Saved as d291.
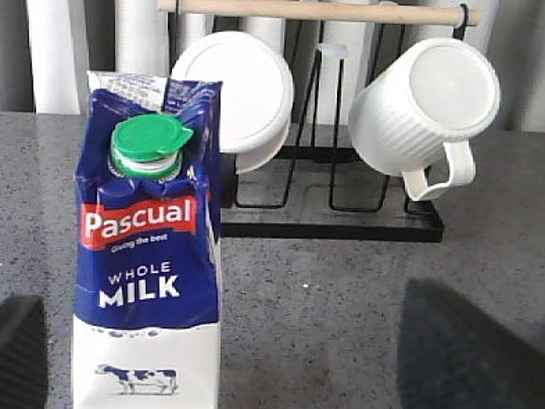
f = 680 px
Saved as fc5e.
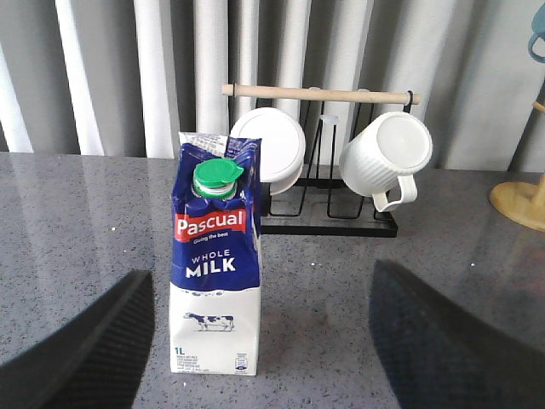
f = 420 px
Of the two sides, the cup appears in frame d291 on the right.
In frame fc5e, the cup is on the right.
